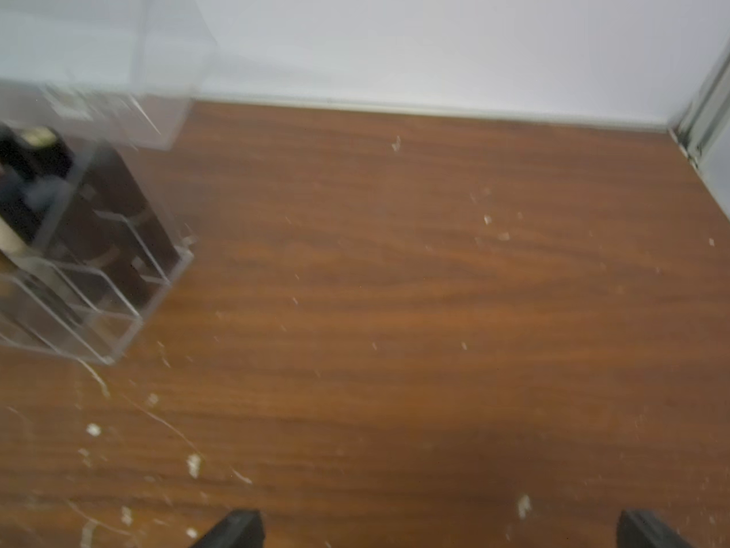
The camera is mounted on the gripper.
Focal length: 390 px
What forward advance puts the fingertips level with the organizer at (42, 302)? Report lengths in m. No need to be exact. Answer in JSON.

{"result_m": 0.12}

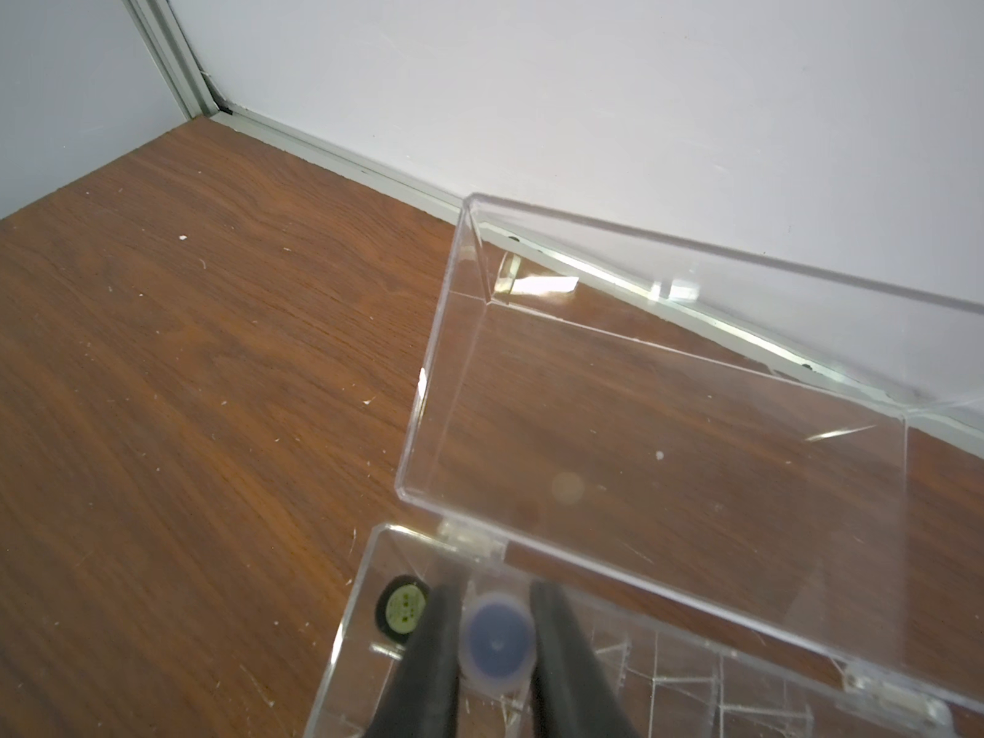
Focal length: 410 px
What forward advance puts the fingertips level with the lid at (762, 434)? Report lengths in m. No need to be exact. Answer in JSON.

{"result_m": 0.16}

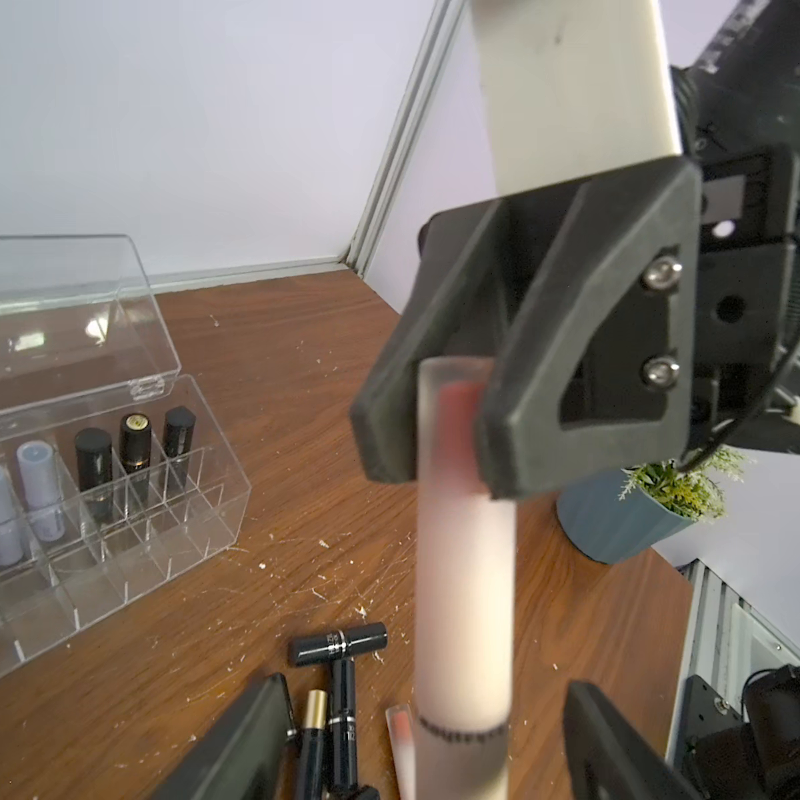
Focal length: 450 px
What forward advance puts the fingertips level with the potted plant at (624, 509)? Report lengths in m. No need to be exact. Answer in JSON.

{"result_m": 0.34}

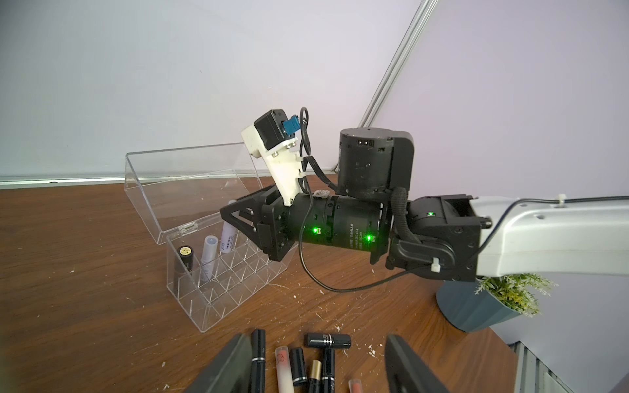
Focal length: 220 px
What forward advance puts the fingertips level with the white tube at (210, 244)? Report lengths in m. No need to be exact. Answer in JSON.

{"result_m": 0.20}

